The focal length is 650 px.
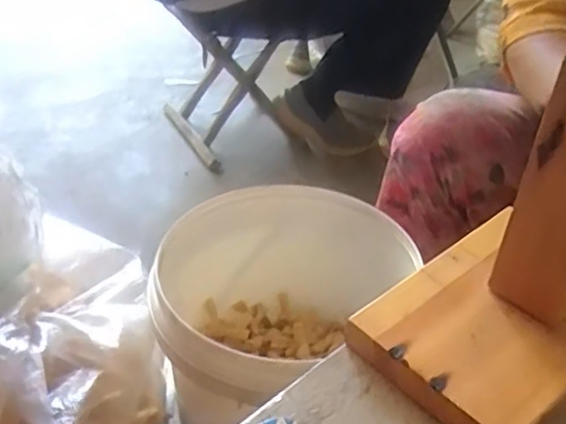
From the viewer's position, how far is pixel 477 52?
2172 mm

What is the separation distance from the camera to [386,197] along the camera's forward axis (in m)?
0.818

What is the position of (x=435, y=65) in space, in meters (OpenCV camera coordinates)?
(0.376, -0.361, 1.603)

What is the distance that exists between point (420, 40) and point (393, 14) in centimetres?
8.2

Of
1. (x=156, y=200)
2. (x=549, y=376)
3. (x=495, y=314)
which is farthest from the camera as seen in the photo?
(x=156, y=200)

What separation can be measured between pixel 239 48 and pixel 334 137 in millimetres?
332

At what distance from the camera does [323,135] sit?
1.475m

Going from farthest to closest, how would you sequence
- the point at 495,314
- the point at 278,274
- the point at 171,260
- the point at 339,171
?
the point at 339,171, the point at 278,274, the point at 171,260, the point at 495,314

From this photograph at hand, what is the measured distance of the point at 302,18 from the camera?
4.558 ft

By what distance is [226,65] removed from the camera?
160.9 centimetres

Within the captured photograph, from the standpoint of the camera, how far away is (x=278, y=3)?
53.79 inches

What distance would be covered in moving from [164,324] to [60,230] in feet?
0.737

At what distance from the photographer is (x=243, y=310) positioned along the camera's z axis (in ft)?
2.769

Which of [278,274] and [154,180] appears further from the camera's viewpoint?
[154,180]

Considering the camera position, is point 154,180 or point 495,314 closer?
point 495,314

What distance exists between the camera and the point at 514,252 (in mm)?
450

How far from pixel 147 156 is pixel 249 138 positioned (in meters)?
0.231

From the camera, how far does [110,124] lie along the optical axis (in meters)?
1.625

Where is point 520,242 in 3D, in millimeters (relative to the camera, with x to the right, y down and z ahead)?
(164, 21, 443)

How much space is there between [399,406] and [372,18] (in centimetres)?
113.5

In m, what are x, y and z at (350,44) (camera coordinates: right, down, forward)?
(0.151, -0.370, 1.447)

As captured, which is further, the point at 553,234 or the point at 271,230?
the point at 271,230

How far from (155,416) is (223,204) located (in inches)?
9.77
